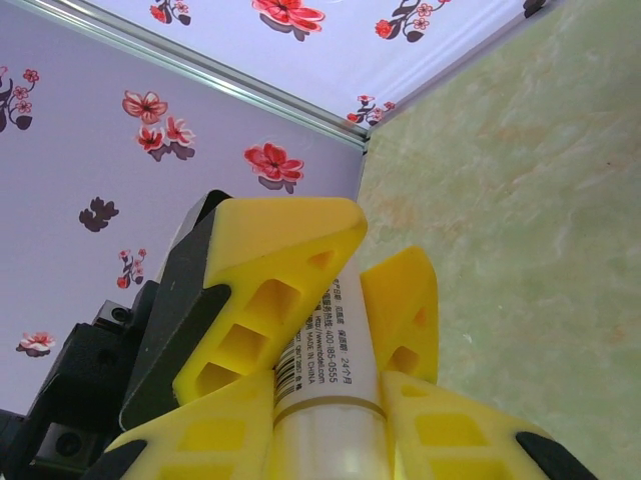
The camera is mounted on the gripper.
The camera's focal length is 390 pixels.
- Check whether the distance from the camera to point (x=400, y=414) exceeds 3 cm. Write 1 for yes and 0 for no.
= 1
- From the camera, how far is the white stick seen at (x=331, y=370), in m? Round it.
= 0.08
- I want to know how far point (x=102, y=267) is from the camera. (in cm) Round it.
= 61
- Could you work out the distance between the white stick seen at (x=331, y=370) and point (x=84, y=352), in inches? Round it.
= 3
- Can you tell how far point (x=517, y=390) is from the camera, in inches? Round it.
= 12
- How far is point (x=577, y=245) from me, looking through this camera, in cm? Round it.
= 31
